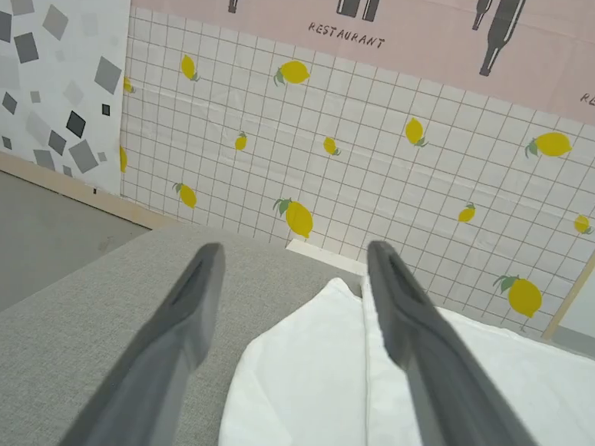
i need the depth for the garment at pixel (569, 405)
13.8in
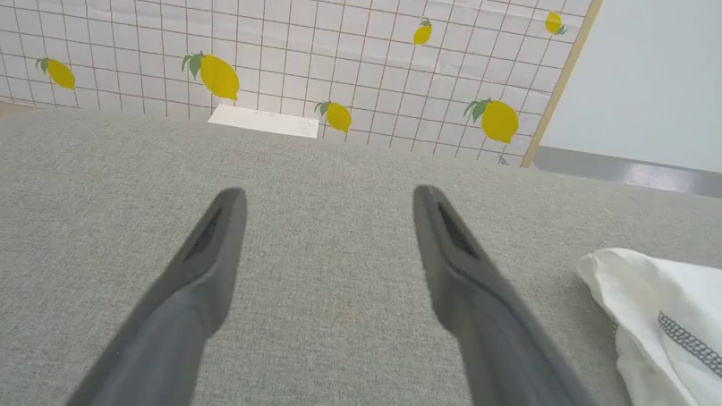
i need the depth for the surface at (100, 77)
34.3in
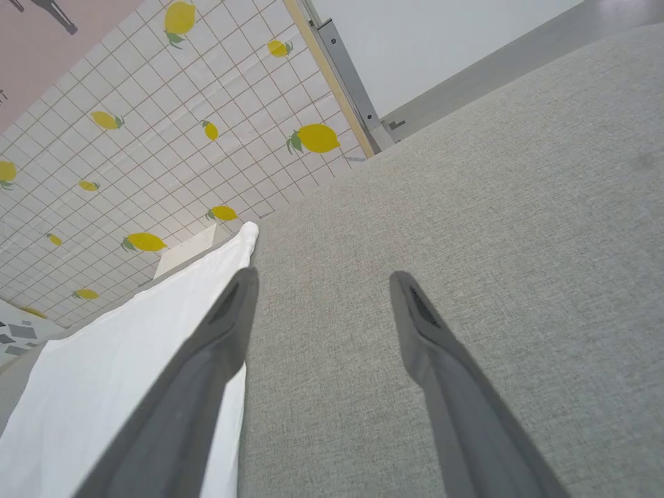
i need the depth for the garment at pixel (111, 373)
12.8in
